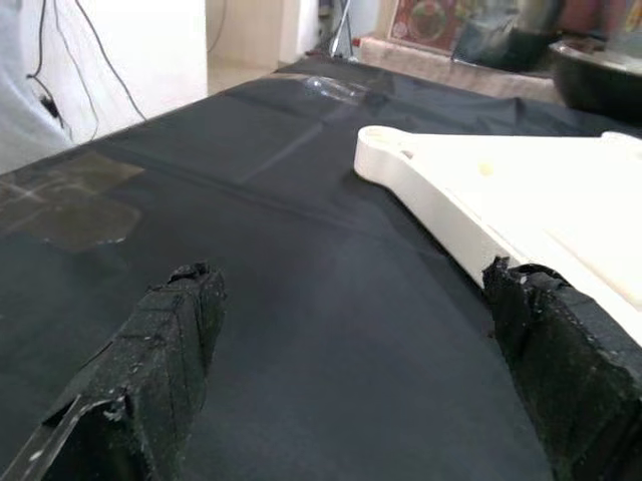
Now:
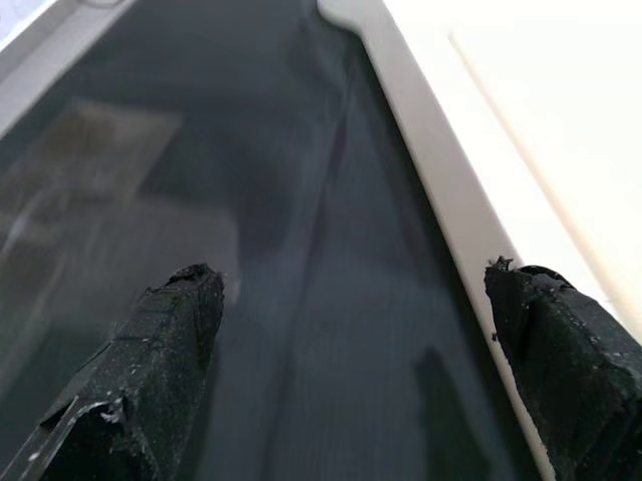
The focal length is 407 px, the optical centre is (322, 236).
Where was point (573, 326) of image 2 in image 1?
on the gripper
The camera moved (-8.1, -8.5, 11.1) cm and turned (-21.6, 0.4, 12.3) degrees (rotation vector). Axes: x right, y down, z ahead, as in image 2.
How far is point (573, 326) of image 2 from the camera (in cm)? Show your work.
Match in image 1: it moves with the camera, so can't triangulate
Depth by eye ≈ 7.0 cm
